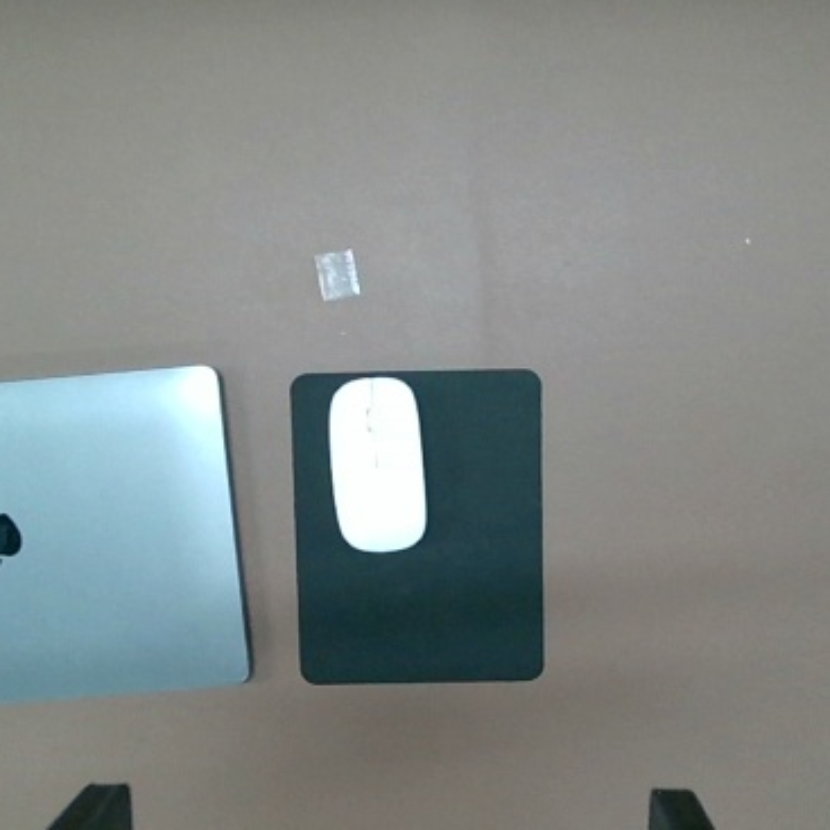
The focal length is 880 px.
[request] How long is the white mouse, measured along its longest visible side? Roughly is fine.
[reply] 11 cm
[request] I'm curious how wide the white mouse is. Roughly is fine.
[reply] 6 cm
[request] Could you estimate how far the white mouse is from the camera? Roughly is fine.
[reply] 56 cm
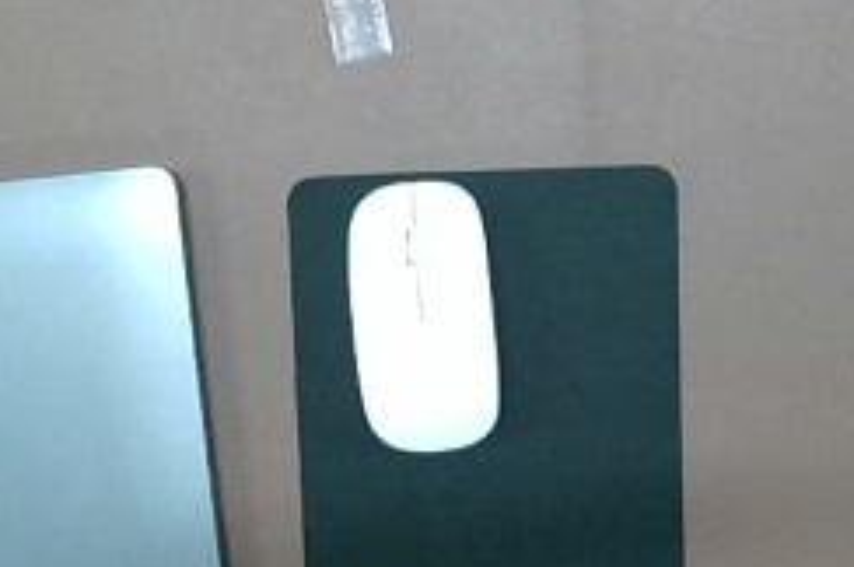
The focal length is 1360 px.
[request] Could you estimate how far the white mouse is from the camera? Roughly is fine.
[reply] 56 cm
